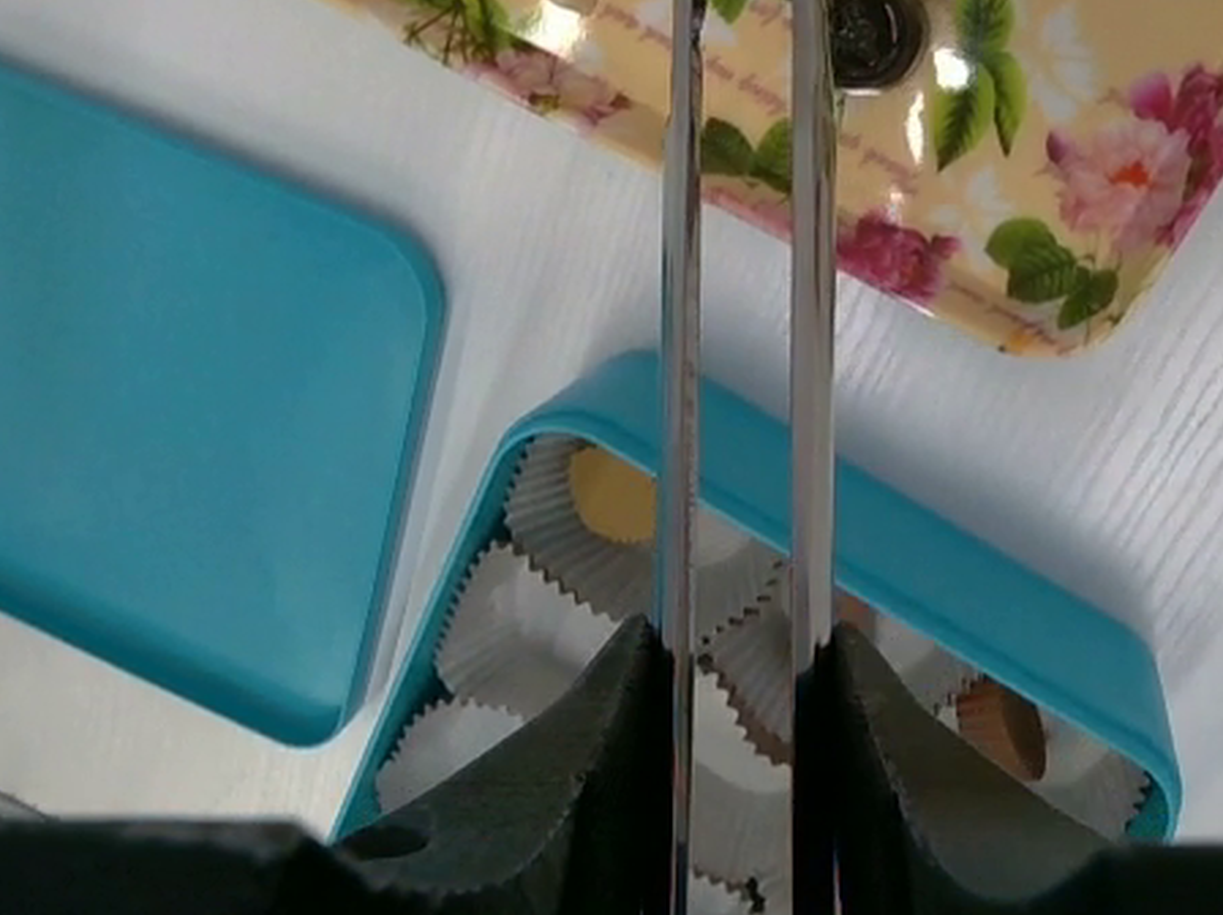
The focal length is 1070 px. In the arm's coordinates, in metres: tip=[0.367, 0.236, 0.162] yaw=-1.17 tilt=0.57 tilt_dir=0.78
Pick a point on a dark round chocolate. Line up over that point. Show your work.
Dark round chocolate: at (875, 34)
Where the gripper would land: (878, 393)
Offset right in the image: about -0.002 m
Offset up in the image: about 0.085 m
Image right, in the arm's axes = (cos(yaw), sin(yaw)) = (cos(-1.17), sin(-1.17)) = (0.390, -0.921)
Image up, in the arm's axes = (-sin(yaw), cos(yaw)) = (0.921, 0.390)
Move = offset right * image right + offset up * image up = -0.002 * (0.390, -0.921) + 0.085 * (0.921, 0.390) = (0.078, 0.035) m
Target = tip + move = (0.367, 0.236) + (0.078, 0.035) = (0.445, 0.271) m
Distance to move = sqrt(0.078^2 + 0.035^2) = 0.085 m
Lined up to begin with (within 0.02 m)? 0.085 >= 0.02, so no
